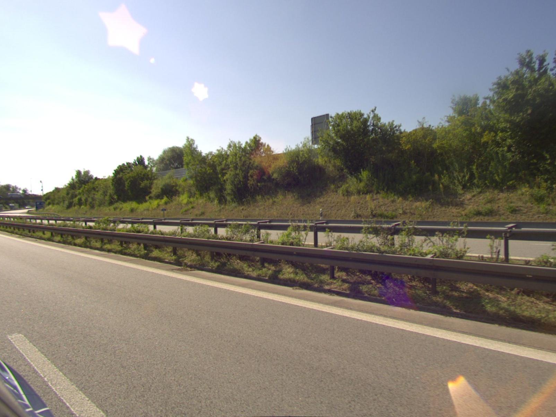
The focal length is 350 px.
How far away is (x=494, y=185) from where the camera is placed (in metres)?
20.6

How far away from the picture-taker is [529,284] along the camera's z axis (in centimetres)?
428

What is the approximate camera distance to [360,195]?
2711cm

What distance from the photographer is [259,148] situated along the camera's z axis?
129 ft

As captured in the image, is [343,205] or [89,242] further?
[343,205]

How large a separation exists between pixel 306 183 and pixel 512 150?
17224 mm

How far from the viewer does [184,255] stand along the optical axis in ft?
35.9

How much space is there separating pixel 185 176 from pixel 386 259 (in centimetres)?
5308

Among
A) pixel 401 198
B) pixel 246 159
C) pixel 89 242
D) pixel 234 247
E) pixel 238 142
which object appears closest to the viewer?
pixel 234 247

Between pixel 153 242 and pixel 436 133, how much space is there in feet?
66.1

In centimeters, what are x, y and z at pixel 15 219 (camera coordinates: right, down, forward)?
(-2429, 94, 3284)

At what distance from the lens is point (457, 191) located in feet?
72.6

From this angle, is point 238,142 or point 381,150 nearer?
point 381,150

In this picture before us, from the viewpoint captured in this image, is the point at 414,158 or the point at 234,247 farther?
the point at 414,158

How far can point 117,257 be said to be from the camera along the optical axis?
12.6 m

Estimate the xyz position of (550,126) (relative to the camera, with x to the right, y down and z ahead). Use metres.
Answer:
(15.18, -4.44, 18.80)

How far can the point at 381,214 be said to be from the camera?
23.6m

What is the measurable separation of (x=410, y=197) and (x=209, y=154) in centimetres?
2860

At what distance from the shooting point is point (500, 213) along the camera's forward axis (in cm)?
1874

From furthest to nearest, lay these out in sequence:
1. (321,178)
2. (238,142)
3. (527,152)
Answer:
(238,142), (321,178), (527,152)

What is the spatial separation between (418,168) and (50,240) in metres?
24.3

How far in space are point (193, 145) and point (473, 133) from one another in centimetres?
3382

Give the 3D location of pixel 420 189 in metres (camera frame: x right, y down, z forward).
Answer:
(9.92, -1.25, 23.81)
